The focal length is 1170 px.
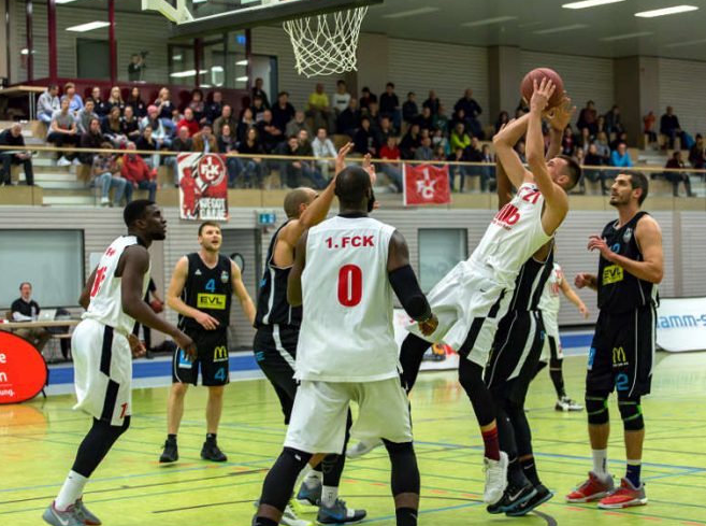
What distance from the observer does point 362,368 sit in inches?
233

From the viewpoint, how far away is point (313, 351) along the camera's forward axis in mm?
6010

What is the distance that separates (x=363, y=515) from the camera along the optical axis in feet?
24.9

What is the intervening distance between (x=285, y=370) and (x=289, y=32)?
26.1 ft

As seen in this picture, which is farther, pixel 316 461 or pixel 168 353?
pixel 168 353

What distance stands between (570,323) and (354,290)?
2294 cm

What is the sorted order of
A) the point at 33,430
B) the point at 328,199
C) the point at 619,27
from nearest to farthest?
the point at 328,199
the point at 33,430
the point at 619,27

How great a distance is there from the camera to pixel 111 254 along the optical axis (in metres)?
7.64

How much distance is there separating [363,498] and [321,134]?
59.0ft

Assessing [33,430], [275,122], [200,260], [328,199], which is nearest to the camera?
[328,199]

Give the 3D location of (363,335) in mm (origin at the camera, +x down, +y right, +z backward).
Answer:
(368, 55, -5969)

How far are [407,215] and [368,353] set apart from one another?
19646mm

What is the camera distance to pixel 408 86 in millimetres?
35015

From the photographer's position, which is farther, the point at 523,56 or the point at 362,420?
the point at 523,56

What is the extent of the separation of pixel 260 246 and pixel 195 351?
53.4ft

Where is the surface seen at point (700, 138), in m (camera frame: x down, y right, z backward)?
(-3.81, 10.62, -35.80)

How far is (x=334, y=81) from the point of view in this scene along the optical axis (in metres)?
33.4

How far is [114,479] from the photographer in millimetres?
9505

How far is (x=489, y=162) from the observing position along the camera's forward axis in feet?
91.4

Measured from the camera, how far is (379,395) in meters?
5.96

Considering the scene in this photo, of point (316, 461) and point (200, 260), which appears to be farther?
point (200, 260)

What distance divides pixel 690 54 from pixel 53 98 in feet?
75.4

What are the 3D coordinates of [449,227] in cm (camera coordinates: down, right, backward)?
(-80, 217, -2623)
